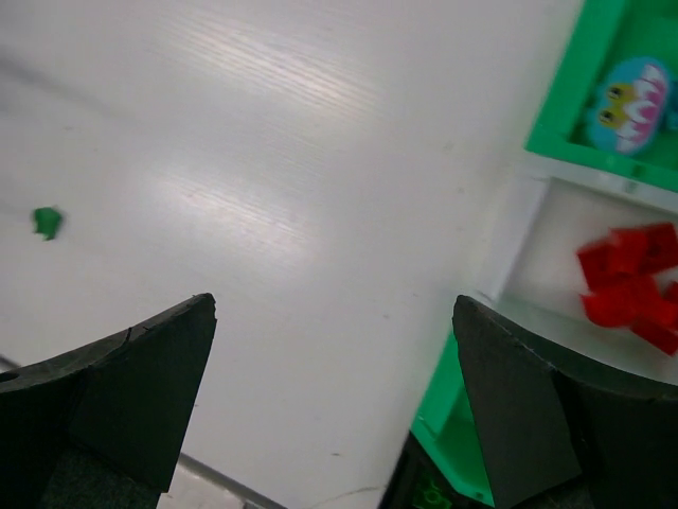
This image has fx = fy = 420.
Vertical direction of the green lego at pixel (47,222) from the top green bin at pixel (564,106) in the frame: down
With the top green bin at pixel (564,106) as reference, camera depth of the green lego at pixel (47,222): farther.
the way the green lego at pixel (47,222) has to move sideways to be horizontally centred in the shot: right.
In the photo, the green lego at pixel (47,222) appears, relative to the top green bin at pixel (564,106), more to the left.
